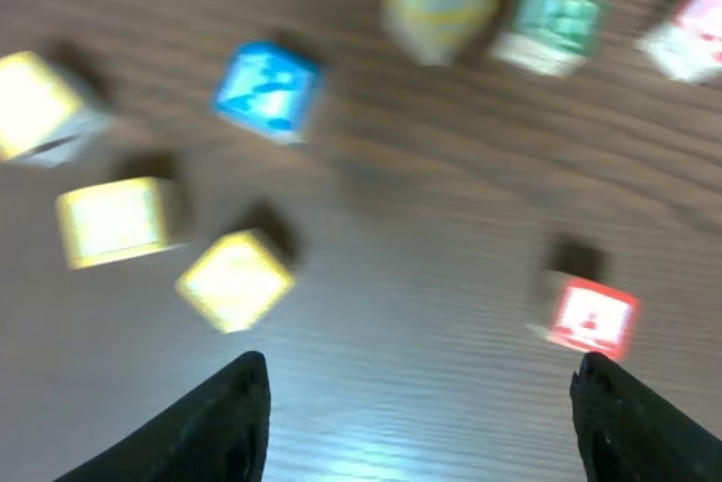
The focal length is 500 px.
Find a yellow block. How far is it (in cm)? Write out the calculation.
Location: (111, 213)
Edges: (109, 184), (124, 258)
Span in the image = √((124 − 109)² + (258 − 184)²) = 76 px
Physical span ≈ 2.9 cm
Depth = focal length × physical span / span in the image = 500 × 2.9 / 76 = 19.1 cm
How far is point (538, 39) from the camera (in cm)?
21.6
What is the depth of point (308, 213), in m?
0.232
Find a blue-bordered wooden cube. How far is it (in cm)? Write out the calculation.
Location: (265, 96)
Edges: (226, 72), (309, 107)
Span in the image = √((309 − 226)² + (107 − 72)²) = 90 px
Physical span ≈ 3.5 cm
Depth = focal length × physical span / span in the image = 500 × 3.5 / 90 = 19.4 cm
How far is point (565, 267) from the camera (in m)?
0.246
